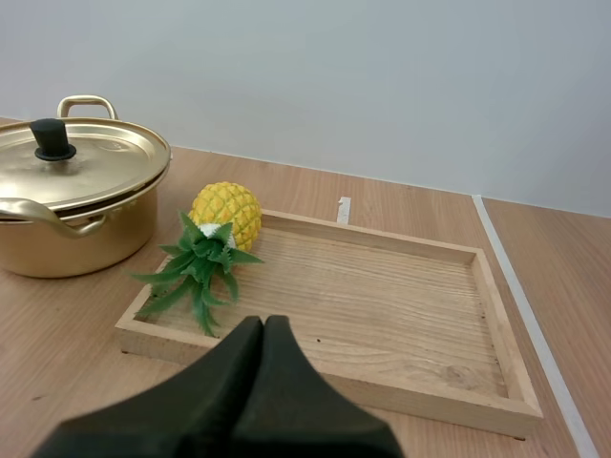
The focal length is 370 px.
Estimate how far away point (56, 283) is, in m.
0.28
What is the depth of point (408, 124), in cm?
43.3
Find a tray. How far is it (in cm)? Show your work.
Position in the image: (382, 305)
Edges: (240, 289), (517, 347)
Span in pixels = √((517 − 240)² + (347 − 289)²) = 283 px
True span ≈ 20.1 cm
Depth = focal length × true span ÷ span in pixels = 370 × 20.1 ÷ 283 = 26.3 cm
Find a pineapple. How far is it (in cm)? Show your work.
Position in the image: (226, 212)
Edges: (173, 304), (250, 193)
Span in pixels = √((250 − 173)² + (304 − 193)²) = 135 px
True span ≈ 10.3 cm
Depth = focal length × true span ÷ span in pixels = 370 × 10.3 ÷ 135 = 28.2 cm
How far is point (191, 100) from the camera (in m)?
0.46
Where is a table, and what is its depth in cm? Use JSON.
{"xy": [57, 315], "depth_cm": 25.9}
